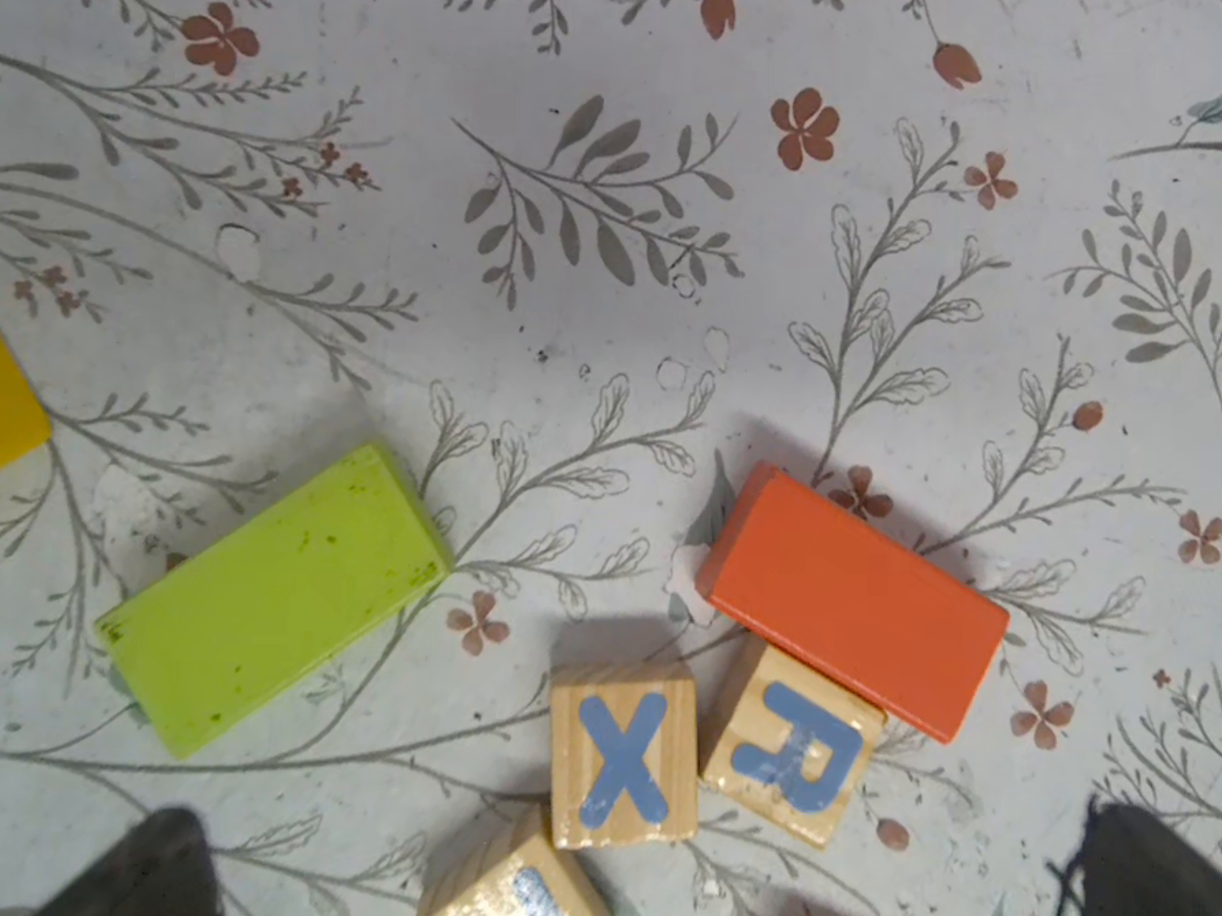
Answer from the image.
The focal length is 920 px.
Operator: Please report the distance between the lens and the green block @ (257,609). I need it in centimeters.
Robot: about 17.7 centimeters
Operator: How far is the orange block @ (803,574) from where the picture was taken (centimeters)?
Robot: about 19.1 centimeters
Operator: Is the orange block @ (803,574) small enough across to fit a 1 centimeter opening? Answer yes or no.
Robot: no
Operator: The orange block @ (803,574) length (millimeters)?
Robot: about 63 millimeters
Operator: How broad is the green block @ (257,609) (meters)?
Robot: about 0.029 meters
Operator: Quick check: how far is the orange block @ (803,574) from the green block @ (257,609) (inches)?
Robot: about 4.2 inches
